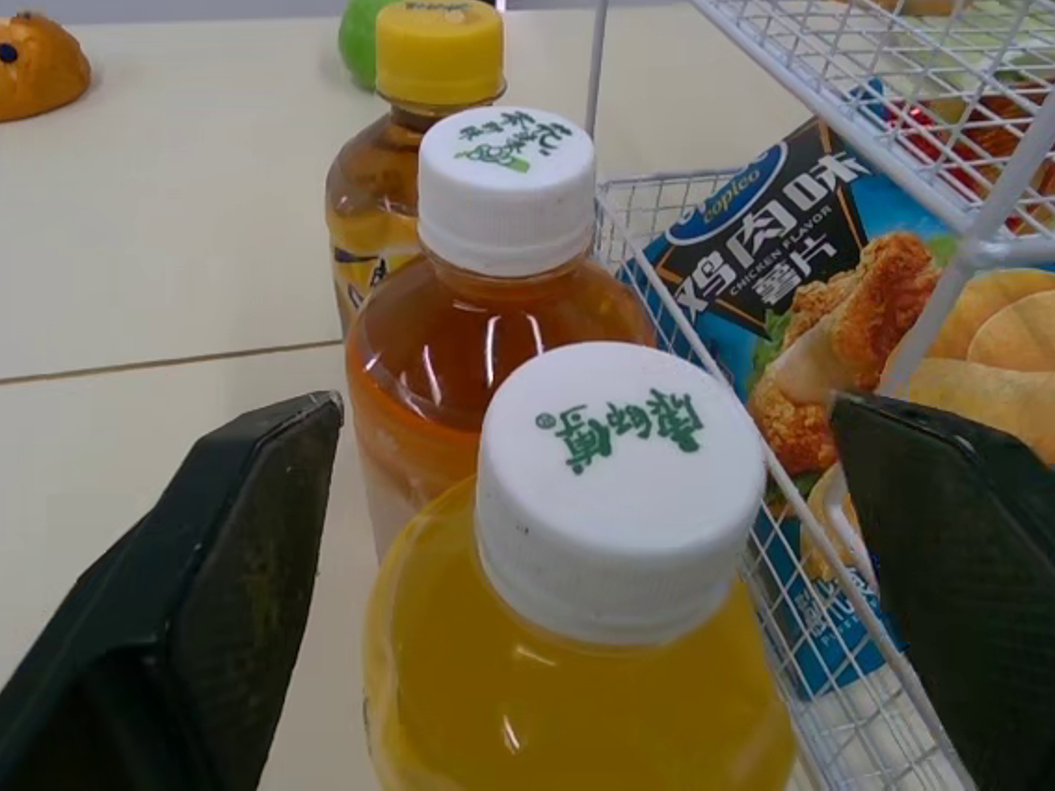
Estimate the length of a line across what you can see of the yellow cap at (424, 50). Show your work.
Physical size ≈ 2.9 cm
Endpoints: (376, 50), (503, 50)
Apparent size = 503 - 376 = 127 px
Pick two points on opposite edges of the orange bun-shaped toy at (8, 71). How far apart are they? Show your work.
Physical size ≈ 6.2 cm
Endpoints: (4, 18), (12, 120)
Apparent size = √((12 - 4)² + (120 - 18)²) = 102 px
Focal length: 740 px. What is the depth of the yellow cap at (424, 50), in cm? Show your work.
Distance from the camera = focal length · physical size / apparent size = 740 · 2.9 / 127 = 16.9 cm
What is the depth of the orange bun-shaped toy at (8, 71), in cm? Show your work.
Distance from the camera = focal length · physical size / apparent size = 740 · 6.2 / 102 = 45.0 cm
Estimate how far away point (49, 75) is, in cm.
43.7
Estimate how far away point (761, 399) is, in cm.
21.5
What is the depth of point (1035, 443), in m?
0.176
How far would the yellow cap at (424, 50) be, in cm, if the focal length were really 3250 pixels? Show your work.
Distance from the camera = focal length · physical size / apparent size = 3250 · 2.9 / 127 = 74.2 cm
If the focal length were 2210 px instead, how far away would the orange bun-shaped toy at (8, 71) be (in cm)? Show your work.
Distance from the camera = focal length · physical size / apparent size = 2210 · 6.2 / 102 = 134.3 cm
